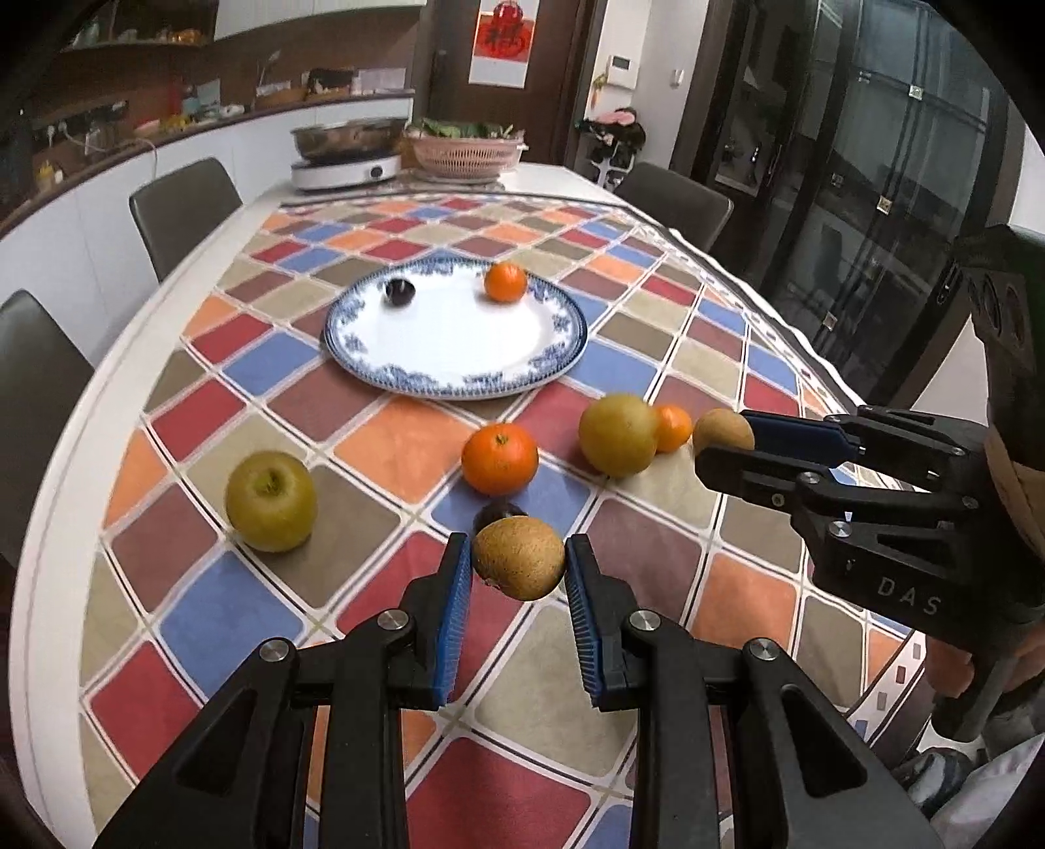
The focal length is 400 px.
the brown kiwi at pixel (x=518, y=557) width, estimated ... 1.0 inches
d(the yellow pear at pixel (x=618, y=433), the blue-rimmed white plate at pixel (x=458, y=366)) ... 5.2 inches
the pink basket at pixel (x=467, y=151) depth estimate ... 24.5 inches
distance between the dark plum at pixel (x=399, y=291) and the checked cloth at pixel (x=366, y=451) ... 6.6 inches
